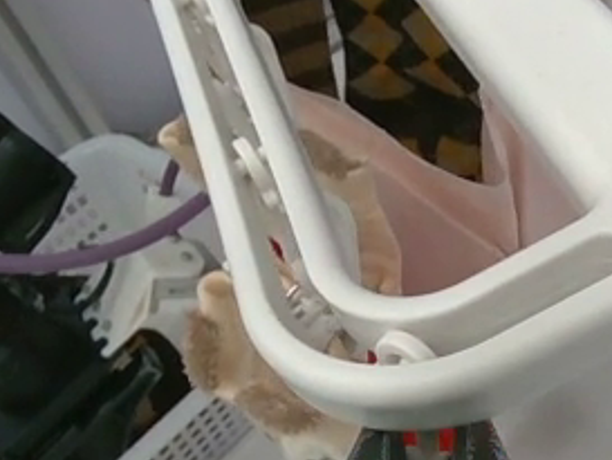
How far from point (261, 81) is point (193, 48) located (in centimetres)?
2.6

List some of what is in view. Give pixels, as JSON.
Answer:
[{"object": "hanger", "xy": [458, 14]}]

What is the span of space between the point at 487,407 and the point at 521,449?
1.466 ft

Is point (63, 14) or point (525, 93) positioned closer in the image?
point (525, 93)

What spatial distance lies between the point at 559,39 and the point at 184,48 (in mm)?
79

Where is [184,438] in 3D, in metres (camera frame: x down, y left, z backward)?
(0.123, 0.070, -0.524)

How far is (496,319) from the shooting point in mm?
121

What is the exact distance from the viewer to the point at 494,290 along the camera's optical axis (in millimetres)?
120

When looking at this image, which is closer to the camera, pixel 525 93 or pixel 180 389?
pixel 525 93

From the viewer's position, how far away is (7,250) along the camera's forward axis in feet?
1.44

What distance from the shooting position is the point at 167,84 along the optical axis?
850 mm

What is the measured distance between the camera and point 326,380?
4.77 inches

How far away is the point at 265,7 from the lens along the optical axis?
280 millimetres

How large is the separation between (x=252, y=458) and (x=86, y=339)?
0.15 metres

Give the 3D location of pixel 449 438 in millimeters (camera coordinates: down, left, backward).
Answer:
(30, -21, -125)

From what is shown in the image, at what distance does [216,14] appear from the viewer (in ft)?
0.64

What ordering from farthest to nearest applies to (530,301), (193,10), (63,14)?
(63,14)
(193,10)
(530,301)

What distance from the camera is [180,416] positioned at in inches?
20.03
